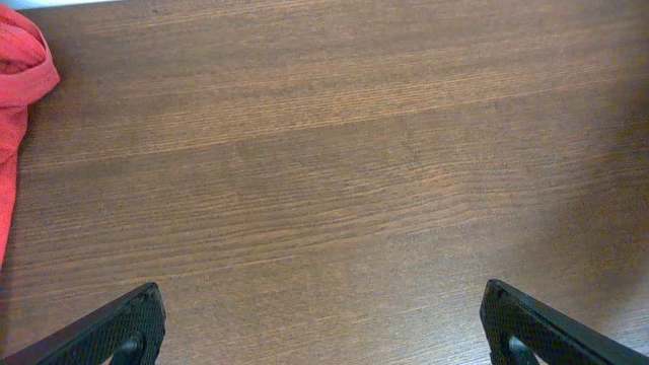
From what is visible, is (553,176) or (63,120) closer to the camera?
(63,120)

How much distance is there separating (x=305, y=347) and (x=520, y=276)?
19.3cm

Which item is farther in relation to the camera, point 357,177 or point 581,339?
point 357,177

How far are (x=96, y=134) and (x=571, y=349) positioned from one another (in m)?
0.325

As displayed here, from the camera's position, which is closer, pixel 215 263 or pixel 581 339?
pixel 581 339

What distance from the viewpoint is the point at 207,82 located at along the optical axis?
0.290 meters

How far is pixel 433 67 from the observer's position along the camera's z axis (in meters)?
0.314

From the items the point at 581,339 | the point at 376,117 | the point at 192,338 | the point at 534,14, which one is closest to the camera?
the point at 581,339

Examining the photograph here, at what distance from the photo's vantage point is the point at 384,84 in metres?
0.306

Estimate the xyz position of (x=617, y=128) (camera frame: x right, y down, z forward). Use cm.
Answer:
(28.7, -5.4, 32.1)

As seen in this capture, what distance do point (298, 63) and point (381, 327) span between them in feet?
0.788

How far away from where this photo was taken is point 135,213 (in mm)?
264

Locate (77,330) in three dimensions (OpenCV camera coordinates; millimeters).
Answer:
(-50, 30, 66)

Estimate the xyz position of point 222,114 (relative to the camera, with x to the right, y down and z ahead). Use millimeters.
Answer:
(-90, -60, 286)

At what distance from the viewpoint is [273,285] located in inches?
10.39

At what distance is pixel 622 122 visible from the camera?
1.060 feet

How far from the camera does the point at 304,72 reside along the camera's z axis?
301 millimetres

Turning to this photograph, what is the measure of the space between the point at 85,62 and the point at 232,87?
0.419ft

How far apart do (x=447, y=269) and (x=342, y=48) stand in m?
0.221

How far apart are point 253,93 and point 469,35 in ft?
0.720

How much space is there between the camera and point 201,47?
0.295m

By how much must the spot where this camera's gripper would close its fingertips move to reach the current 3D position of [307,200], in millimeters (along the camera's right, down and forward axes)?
(-14, -19, 184)

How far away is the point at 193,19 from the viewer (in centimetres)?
29.9

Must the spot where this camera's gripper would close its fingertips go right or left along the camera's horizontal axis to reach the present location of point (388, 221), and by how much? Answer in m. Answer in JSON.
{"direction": "right", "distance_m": 0.055}

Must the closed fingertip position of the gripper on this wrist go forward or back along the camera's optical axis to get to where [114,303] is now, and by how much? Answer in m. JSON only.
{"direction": "back", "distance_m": 0.017}

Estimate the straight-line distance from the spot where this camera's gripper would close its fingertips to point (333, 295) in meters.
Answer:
0.181

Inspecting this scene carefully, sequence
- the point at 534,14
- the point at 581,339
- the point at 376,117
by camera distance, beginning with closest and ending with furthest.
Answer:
the point at 581,339 < the point at 376,117 < the point at 534,14
